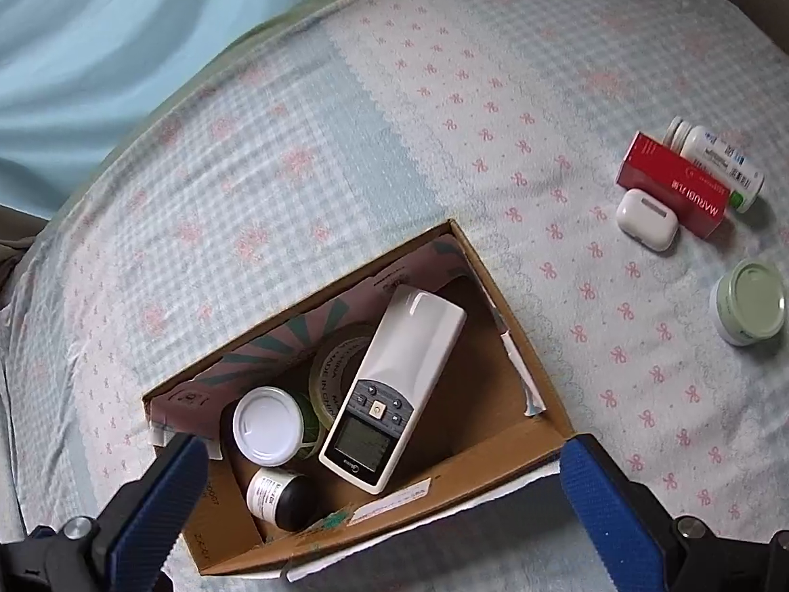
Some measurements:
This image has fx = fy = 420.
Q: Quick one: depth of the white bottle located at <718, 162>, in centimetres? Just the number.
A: 26.4
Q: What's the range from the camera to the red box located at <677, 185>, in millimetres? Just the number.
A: 280
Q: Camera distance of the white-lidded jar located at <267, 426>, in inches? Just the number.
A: 13.8
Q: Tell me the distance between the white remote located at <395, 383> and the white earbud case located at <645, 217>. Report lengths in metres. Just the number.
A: 0.263
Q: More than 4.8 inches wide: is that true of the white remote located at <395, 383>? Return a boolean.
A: False
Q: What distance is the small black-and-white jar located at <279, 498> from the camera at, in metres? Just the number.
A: 0.332
